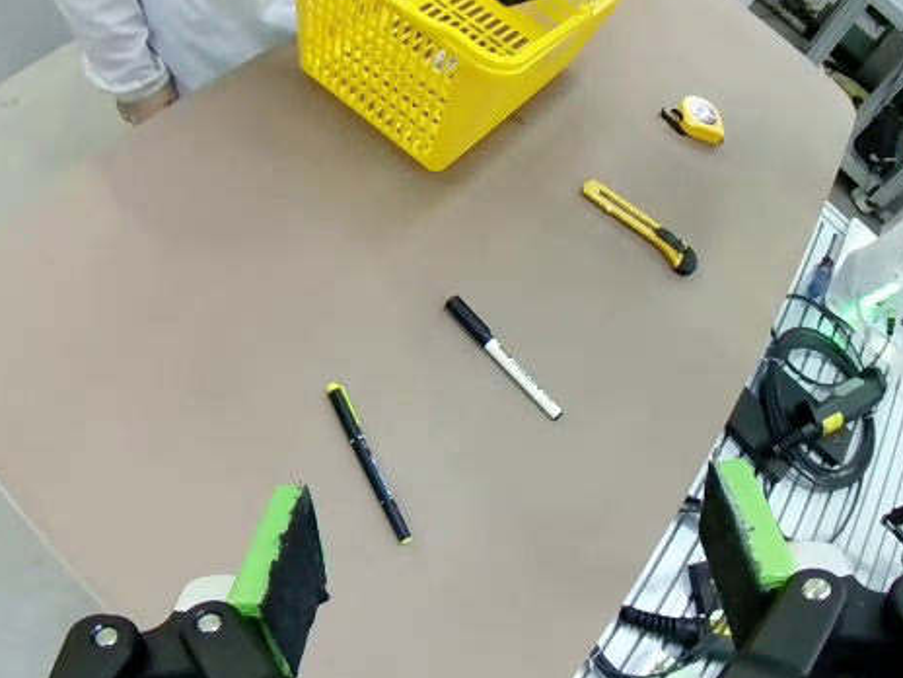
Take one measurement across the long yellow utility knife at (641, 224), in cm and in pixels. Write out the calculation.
True span ≈ 14.6 cm
Edge pixels: (589, 181), (695, 269)
Span in the image = √((695 − 589)² + (269 − 181)²) = 138 px
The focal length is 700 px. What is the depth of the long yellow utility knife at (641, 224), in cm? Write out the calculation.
Distance = focal length × true span / span in the image = 700 × 14.6 / 138 = 74.1 cm
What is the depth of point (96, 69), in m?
0.77
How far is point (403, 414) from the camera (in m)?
0.55
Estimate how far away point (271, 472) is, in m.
0.50
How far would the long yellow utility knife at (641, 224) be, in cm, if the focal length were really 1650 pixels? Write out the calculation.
Distance = focal length × true span / span in the image = 1650 × 14.6 / 138 = 174.6 cm
